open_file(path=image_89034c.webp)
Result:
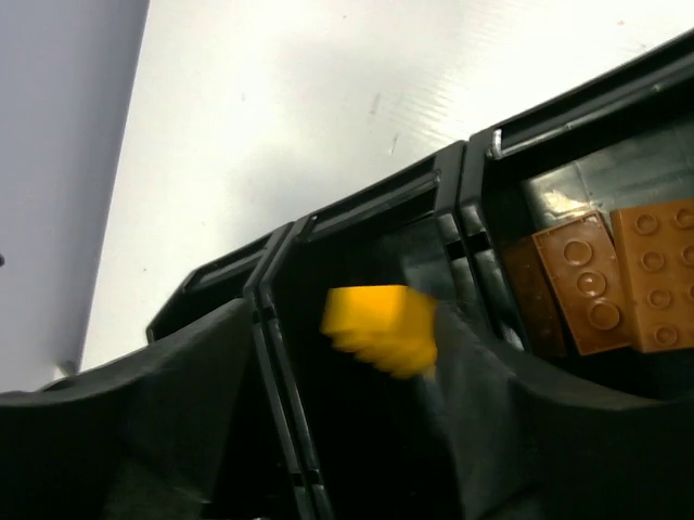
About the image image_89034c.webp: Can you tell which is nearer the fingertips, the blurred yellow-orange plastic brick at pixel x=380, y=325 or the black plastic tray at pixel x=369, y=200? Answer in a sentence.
The blurred yellow-orange plastic brick — that one's closer.
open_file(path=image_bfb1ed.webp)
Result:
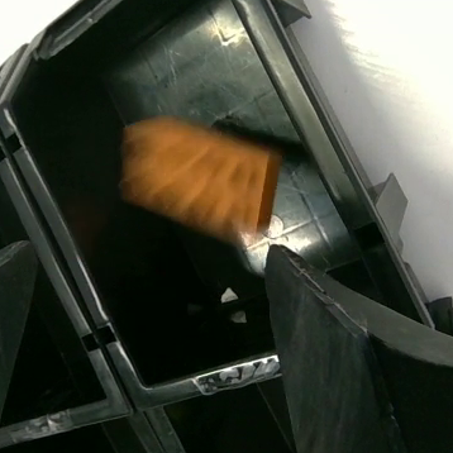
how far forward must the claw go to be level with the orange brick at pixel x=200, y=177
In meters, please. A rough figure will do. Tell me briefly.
Around 0.06m forward.
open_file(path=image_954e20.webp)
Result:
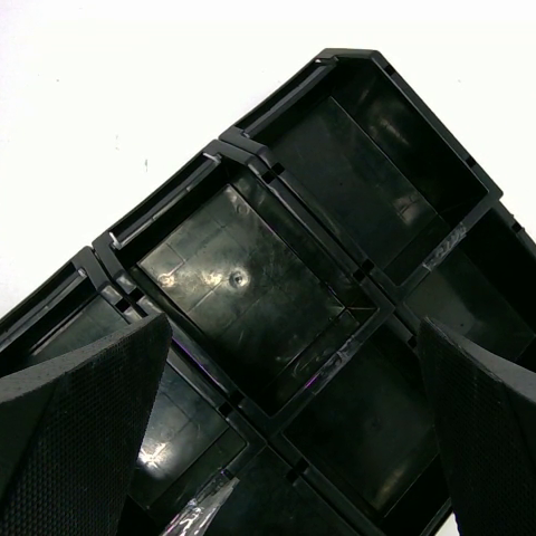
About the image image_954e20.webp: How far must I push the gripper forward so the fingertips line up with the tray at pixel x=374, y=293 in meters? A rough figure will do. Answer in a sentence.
I'd say 0.10m.
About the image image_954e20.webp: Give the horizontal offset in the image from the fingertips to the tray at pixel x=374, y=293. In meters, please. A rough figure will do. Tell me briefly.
Maybe 0.05m right.
